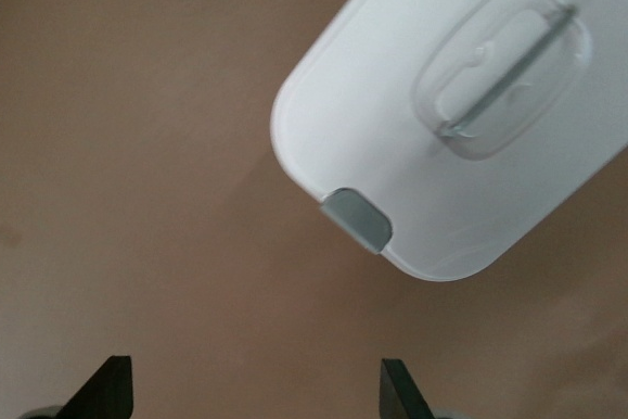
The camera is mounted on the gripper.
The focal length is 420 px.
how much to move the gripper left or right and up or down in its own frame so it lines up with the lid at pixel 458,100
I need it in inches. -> right by 5.7in, then up by 5.2in
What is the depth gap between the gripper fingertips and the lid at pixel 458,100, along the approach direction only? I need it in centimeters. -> 17.0cm
